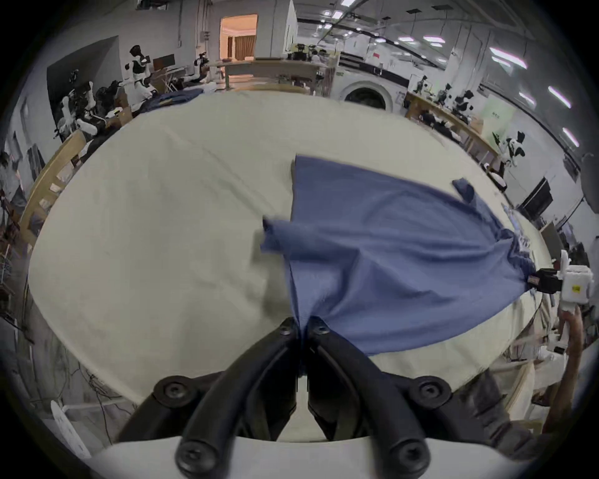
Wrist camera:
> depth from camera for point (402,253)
Around 7.9 in.
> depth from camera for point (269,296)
Around 6.9 in.
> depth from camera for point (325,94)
Around 42.7 in.
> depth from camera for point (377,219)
Around 9.0 in.
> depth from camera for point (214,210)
Around 8.8 in.
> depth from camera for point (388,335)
Around 5.7 in.
